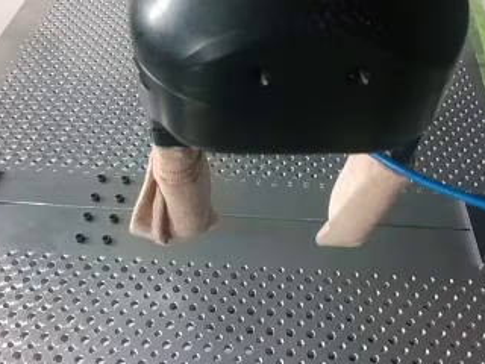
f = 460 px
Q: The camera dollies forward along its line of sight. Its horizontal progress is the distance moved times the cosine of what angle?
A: Around 49 deg.
